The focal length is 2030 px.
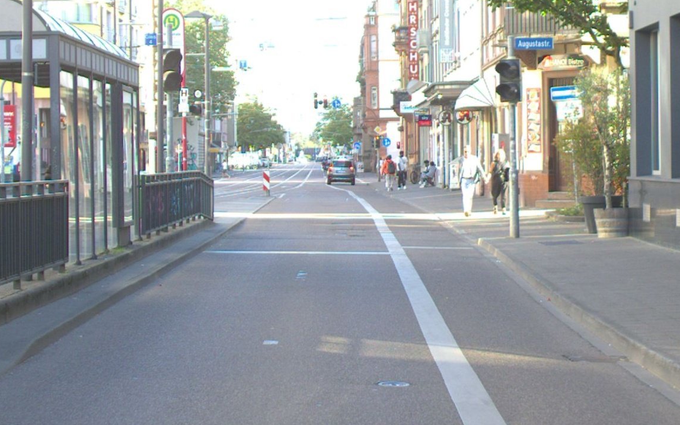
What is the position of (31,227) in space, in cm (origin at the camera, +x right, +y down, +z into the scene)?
(-268, 13, 1767)

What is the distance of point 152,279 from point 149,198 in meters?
4.07

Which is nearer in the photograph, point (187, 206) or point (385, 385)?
point (385, 385)

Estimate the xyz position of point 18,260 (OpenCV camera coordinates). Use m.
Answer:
(-2.69, 0.40, 16.98)

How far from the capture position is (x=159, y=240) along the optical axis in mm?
28528

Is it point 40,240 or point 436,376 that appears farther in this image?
point 40,240

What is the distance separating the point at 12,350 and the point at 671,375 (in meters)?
4.86

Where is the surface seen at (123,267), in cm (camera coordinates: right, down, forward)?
(-247, 62, 2312)

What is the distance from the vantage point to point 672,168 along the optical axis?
32.0 meters

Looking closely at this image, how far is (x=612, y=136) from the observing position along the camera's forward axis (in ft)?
124

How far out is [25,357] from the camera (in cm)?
1479

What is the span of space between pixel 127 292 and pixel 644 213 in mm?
14530

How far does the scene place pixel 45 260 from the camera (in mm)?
18450

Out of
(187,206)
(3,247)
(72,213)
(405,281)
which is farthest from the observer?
(187,206)

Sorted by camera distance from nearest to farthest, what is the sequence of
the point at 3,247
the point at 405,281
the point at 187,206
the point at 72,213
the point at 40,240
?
the point at 3,247, the point at 40,240, the point at 72,213, the point at 405,281, the point at 187,206

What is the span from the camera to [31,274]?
17675 millimetres

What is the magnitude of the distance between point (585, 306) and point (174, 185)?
36.5 ft

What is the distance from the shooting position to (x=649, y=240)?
30.3 m

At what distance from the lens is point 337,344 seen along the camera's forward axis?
1663cm

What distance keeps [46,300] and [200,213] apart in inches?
689

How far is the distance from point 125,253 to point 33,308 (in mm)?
8251

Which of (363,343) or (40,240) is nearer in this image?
(363,343)

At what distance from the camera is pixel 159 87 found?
95.7ft
